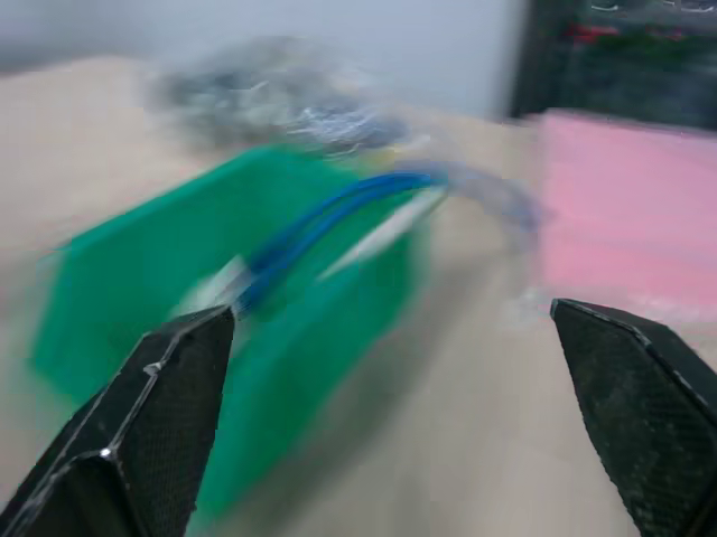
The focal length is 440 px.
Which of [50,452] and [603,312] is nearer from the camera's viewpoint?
[50,452]

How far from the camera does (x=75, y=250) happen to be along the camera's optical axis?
0.600 feet

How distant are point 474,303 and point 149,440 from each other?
22.7 cm

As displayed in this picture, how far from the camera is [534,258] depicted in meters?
0.303

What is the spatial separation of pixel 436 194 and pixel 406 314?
0.076 m

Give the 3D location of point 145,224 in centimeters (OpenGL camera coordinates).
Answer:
(-9.7, 2.1, -20.5)

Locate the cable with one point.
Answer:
(326, 225)

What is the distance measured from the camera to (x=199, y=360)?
0.079 m

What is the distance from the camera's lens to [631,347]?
0.235 ft

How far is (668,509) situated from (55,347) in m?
0.200

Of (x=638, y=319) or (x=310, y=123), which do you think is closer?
(x=638, y=319)

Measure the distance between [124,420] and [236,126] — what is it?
37.2cm

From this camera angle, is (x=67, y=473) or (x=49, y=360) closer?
(x=67, y=473)

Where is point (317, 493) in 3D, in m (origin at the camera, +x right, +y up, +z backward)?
(-0.014, -0.090, -0.175)

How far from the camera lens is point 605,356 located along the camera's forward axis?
7.9 centimetres

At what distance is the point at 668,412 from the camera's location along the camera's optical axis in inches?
2.49

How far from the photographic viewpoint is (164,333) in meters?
0.074

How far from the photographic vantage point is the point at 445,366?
22.6cm
